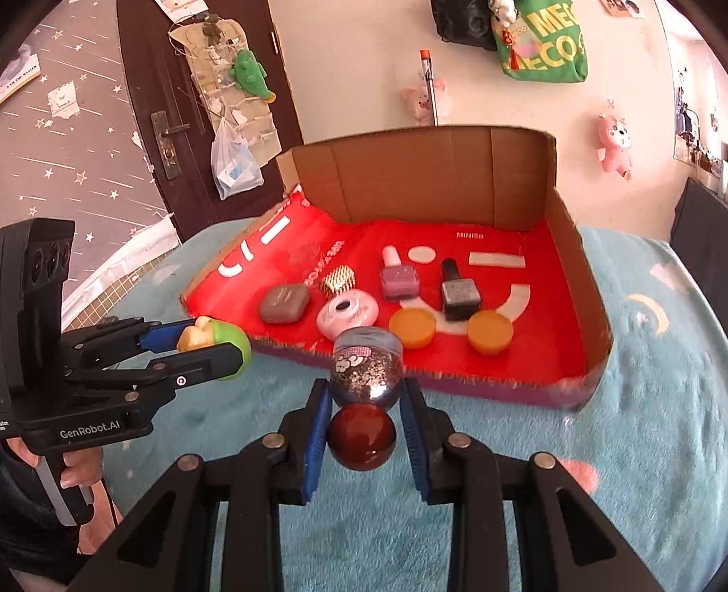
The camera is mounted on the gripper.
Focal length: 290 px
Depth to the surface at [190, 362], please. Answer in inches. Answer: Around 4.8in.
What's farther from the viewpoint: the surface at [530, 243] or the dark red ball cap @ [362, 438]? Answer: Probably the surface at [530, 243].
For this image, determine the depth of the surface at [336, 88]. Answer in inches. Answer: Roughly 42.1in from the viewpoint.
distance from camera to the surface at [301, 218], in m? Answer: 0.411m from the camera.
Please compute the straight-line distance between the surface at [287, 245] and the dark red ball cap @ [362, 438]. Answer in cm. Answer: Best guess: 32.3cm.
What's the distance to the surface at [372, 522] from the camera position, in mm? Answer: I'd estimate 129mm.
